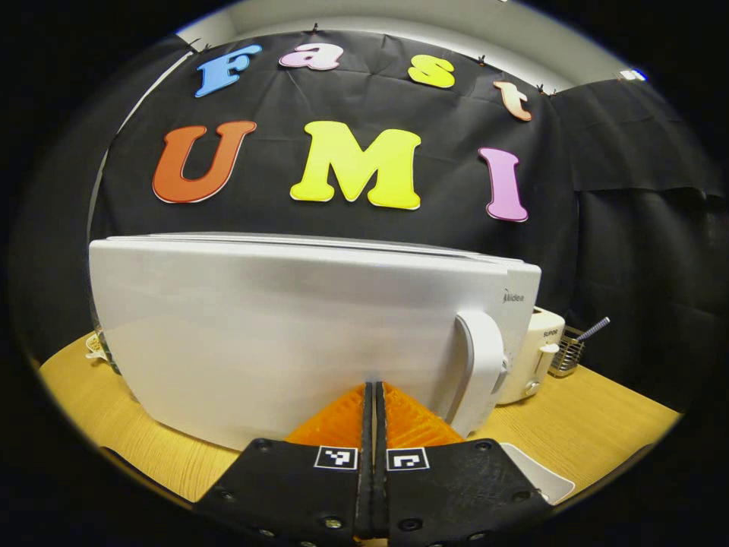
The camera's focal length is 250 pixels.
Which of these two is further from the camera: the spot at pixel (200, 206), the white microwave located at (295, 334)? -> spot at pixel (200, 206)
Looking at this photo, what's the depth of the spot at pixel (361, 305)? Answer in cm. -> 12.8
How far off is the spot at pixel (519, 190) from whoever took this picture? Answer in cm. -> 61.3
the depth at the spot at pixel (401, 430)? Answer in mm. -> 83
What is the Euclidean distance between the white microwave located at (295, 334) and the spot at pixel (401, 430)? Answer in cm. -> 7.8
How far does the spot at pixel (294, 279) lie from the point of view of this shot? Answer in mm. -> 121
